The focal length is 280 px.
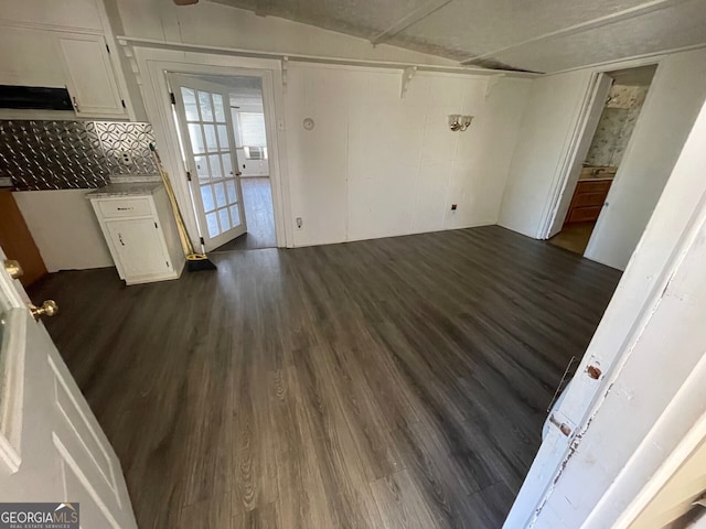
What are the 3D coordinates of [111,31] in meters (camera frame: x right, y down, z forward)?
(-2.05, -1.99, 2.39)

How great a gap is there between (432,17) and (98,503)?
364cm

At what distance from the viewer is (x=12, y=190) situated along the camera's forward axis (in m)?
2.74

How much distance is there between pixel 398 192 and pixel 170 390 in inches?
140

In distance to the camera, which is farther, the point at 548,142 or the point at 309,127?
the point at 548,142

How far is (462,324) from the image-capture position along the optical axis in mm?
2381

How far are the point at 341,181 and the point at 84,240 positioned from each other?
9.81 ft

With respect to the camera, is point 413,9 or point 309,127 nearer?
point 413,9

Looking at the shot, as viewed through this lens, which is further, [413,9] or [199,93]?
[199,93]

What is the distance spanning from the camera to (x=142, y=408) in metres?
1.58

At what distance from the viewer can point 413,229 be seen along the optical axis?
4.50m

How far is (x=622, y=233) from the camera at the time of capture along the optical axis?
3.35m

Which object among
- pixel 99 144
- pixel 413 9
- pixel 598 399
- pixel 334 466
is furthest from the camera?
pixel 99 144

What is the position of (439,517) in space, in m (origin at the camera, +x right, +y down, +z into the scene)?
(0.36, 1.06, 1.17)

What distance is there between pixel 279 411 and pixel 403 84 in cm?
386

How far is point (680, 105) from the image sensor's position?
278cm

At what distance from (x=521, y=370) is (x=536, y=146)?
148 inches

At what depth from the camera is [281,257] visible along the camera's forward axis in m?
3.57

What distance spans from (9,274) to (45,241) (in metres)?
3.29

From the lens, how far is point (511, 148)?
455cm

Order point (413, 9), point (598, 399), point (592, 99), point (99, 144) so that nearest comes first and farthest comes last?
point (598, 399), point (413, 9), point (99, 144), point (592, 99)

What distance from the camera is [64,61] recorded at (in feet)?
7.84

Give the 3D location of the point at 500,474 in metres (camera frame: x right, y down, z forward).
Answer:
(0.70, 0.99, 1.33)
